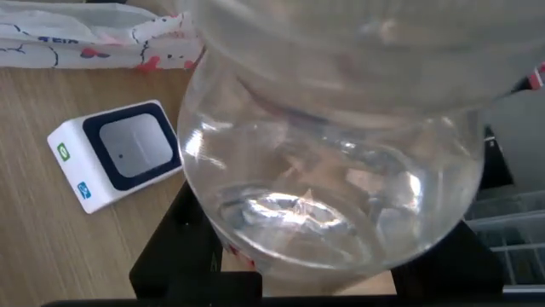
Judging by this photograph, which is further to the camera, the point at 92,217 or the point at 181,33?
the point at 181,33

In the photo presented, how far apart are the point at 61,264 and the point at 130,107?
0.580ft

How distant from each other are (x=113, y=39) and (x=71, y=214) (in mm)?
202

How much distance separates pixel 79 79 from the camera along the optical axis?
0.338 m

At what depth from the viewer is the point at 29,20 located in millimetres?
265

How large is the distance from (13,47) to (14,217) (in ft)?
0.565

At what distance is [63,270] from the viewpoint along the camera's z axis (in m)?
0.254

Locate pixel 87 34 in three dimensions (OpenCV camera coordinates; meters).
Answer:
(-0.205, -0.130, 0.304)

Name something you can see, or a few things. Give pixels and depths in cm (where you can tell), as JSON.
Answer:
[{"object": "white barcode scanner", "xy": [119, 153], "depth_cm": 30.4}, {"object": "clear bottle", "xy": [331, 162]}]

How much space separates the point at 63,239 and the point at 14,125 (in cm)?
12.8

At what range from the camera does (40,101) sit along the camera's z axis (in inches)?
11.97

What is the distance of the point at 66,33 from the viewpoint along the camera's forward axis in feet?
0.947

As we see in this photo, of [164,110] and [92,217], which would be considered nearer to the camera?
[92,217]

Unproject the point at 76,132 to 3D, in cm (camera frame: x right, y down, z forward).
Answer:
(-19.9, -2.0, 27.9)

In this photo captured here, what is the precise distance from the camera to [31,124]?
0.952 feet

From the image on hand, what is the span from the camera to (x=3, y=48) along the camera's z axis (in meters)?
0.274

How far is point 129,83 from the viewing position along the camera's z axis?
380mm

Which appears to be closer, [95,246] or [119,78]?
[95,246]
